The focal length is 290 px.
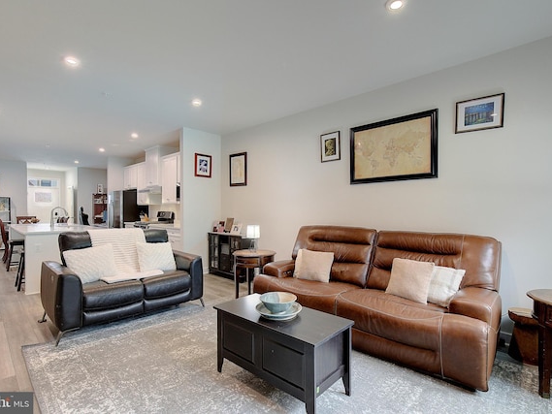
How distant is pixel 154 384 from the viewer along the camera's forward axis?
200cm

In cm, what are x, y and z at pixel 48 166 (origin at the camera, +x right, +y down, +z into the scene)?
(-772, -138, 978)

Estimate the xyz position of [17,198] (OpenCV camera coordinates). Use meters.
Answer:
(-7.77, -0.26, 8.66)

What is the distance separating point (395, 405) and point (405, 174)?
2247 millimetres

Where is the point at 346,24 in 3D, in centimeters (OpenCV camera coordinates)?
(54, -140, 220)

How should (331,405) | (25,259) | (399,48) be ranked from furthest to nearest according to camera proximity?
(25,259) > (399,48) > (331,405)

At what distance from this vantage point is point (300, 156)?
426 centimetres

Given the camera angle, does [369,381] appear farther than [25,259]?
No

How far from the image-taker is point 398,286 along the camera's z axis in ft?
8.48

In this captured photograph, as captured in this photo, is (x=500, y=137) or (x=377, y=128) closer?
(x=500, y=137)

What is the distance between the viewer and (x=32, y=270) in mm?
4078

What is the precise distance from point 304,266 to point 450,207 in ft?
5.41

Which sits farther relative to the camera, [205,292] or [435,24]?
[205,292]

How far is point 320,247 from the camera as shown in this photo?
3518mm

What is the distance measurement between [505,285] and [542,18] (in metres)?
2.17

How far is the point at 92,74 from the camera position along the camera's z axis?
9.79 feet

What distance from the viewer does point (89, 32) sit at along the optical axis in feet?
7.52

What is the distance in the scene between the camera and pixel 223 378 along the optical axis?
2069 mm

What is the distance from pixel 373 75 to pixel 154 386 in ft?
11.2

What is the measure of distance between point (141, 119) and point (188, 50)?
238cm

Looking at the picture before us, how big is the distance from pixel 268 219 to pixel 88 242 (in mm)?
2492

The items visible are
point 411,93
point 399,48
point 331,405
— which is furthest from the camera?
point 411,93

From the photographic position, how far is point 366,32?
7.52 ft
